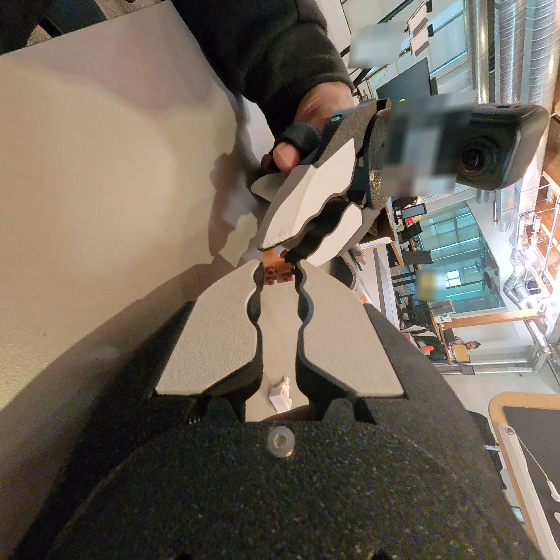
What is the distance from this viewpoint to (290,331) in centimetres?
21.8

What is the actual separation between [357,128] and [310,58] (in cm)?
10.4

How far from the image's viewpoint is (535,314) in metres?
4.714

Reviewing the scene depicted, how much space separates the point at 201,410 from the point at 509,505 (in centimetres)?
6.8

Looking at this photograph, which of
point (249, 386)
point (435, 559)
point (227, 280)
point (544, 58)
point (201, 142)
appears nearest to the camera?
point (435, 559)

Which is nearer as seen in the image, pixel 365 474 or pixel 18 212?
pixel 365 474

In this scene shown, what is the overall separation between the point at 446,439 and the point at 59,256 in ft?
0.466

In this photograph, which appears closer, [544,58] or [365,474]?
[365,474]

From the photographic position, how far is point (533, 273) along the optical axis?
493.0cm

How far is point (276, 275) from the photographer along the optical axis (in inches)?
5.57

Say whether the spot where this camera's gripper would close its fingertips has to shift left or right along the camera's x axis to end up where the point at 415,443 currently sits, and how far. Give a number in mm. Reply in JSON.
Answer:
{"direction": "right", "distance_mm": 31}

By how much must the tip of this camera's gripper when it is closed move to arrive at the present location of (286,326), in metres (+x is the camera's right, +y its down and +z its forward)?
(0.006, 0.052, 0.071)

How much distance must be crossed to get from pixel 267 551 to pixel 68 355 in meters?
0.096

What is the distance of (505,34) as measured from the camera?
11.146 ft

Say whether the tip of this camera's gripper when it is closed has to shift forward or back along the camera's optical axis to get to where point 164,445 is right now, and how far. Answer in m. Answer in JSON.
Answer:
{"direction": "back", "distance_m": 0.095}

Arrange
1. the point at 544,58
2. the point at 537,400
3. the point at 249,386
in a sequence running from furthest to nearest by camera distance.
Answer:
the point at 544,58 > the point at 537,400 > the point at 249,386

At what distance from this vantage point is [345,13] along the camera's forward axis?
4.405 metres

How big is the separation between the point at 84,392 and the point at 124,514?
7.1cm

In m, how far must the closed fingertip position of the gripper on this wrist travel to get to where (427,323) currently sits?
4.874

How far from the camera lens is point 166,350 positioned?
7.4cm

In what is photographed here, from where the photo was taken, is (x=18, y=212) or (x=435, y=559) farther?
(x=18, y=212)

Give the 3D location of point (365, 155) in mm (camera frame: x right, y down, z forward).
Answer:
(60, -87, 165)

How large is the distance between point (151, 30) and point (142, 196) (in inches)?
5.45

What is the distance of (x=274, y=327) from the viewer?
20.0 centimetres

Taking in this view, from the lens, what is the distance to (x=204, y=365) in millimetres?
69

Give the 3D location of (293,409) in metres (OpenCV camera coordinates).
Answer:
(0.011, 0.102, 0.186)

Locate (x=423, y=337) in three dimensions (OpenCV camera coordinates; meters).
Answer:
(2.947, 1.176, 4.820)
